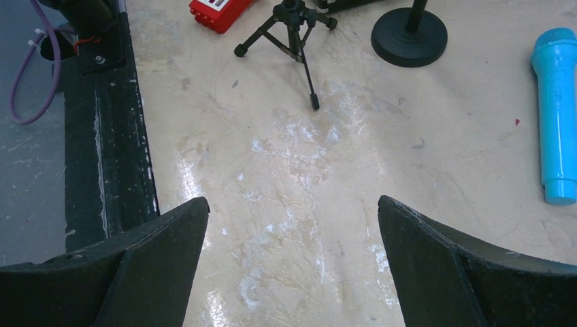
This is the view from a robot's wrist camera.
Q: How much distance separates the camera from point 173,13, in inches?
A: About 20 in.
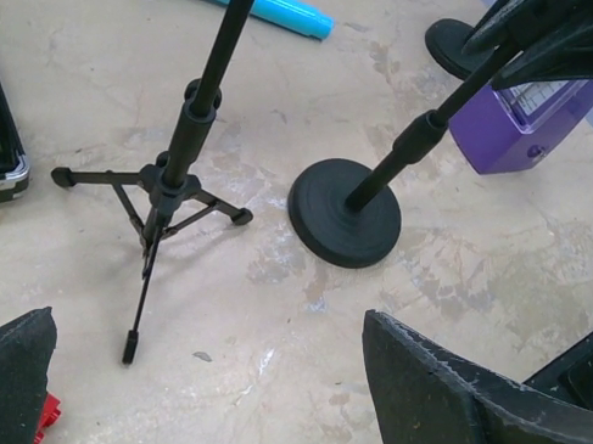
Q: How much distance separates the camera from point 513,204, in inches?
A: About 25 in.
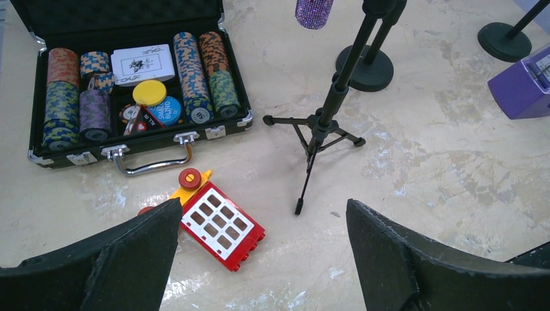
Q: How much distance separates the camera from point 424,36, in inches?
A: About 24 in.
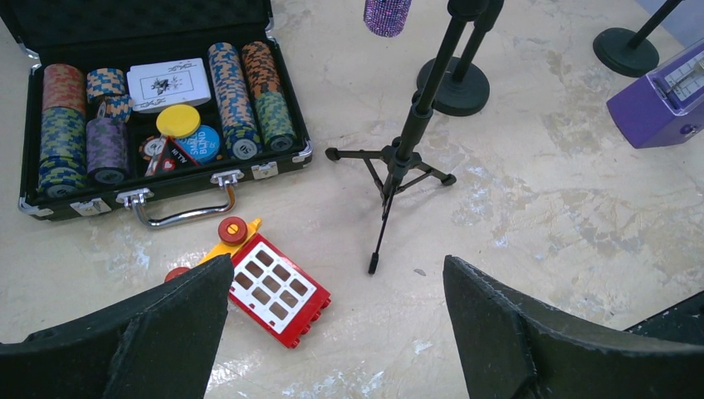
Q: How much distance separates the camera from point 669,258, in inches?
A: About 18 in.
